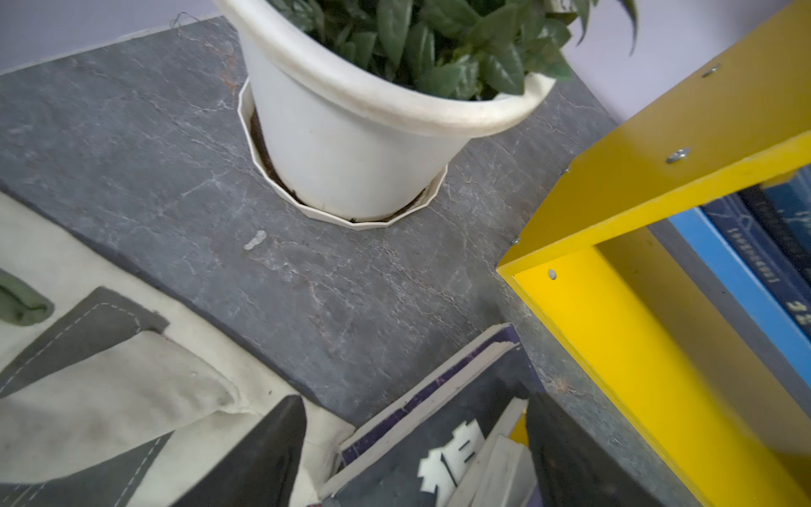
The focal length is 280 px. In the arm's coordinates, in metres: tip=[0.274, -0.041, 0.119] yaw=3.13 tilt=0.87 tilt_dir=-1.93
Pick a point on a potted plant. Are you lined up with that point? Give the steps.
Potted plant: at (360, 132)
Going straight down, the gripper lands at: (343, 386)
Gap right in the image ≈ -0.021 m (measured in the arm's xy plane; from this camera angle, the point appears right of the landing spot)
Gap up in the image ≈ 0.100 m
Image right, in the arm's axes = (cos(yaw), sin(yaw)) = (cos(3.13), sin(3.13)) = (-1.000, 0.012)
Image up, in the arm's axes = (-sin(yaw), cos(yaw)) = (-0.012, -1.000)
Move = gap right · image right + gap up · image up = -0.021 · (-1.000, 0.012) + 0.100 · (-0.012, -1.000) = (0.020, -0.100) m
New position = tip + move = (0.274, -0.041) + (0.020, -0.100) = (0.294, -0.141) m
Distance to move = √(0.020² + (-0.100)²) = 0.102 m
Lined up (within 0.02 m)? 0.102 ≥ 0.02, so no
